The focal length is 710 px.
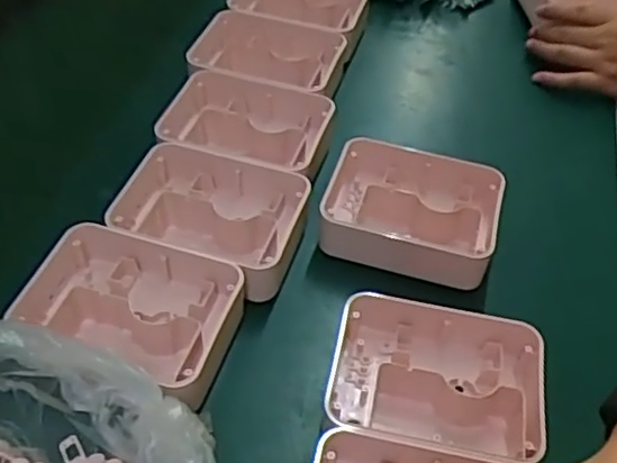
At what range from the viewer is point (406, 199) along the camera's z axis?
53.3 cm

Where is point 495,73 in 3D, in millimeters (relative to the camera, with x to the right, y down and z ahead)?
(189, -160, 720)

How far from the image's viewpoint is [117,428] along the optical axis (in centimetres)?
39.3

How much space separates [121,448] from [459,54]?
520mm

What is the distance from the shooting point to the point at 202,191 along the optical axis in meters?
0.556

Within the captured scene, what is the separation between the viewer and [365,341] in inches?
18.95

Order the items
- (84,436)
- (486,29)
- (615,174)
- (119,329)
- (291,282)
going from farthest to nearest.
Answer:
(486,29), (615,174), (291,282), (119,329), (84,436)

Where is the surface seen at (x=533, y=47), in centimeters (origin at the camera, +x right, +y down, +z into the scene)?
(22.7, -18.5, 71.7)

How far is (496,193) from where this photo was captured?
1.802 ft

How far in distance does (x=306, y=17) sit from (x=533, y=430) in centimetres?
43.1

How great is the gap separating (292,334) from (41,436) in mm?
172

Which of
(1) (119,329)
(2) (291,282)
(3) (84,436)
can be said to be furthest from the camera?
(2) (291,282)

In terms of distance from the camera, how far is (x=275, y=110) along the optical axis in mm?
618

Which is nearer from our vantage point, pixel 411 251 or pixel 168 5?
pixel 411 251

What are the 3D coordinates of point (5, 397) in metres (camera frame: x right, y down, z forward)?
(-0.167, 0.091, 0.393)

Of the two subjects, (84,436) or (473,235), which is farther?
(473,235)

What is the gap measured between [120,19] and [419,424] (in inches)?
24.56

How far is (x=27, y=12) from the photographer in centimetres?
82.8

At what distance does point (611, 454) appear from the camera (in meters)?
0.271

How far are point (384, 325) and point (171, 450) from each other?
0.178 meters

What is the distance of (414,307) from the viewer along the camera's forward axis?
1.530ft

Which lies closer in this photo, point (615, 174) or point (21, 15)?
point (615, 174)

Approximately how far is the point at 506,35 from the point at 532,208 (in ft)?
0.681
